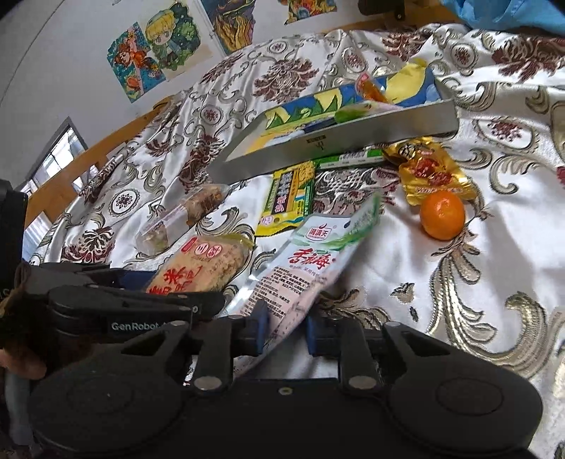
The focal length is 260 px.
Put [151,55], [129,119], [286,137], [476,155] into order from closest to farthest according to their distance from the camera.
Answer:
1. [476,155]
2. [286,137]
3. [151,55]
4. [129,119]

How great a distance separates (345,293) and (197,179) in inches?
15.06

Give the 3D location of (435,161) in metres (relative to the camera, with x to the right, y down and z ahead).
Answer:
(0.134, -0.073, 0.201)

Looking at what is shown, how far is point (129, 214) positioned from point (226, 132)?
27.2 cm

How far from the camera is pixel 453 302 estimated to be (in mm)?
113

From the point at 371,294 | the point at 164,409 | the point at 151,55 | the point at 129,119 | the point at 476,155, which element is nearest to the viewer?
the point at 164,409

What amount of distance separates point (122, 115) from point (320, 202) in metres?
1.418

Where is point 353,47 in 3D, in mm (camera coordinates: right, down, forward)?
(165, -482, 501)

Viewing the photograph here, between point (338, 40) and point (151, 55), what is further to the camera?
point (151, 55)

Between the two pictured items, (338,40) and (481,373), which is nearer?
(481,373)

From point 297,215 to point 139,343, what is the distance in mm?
191

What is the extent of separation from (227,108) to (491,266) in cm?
63.2

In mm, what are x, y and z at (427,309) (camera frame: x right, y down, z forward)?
(71, 33, 116)

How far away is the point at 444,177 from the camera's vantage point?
0.634 feet

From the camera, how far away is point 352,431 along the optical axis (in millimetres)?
41

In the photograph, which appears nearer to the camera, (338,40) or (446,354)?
(446,354)

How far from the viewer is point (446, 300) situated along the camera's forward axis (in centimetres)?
11.5

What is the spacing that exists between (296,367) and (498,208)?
0.173 metres

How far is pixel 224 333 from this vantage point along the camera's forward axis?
0.085 m

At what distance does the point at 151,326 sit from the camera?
0.421 ft

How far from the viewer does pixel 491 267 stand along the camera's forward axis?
0.116 m

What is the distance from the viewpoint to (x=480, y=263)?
12.0 centimetres

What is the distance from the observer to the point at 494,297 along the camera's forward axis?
104 mm
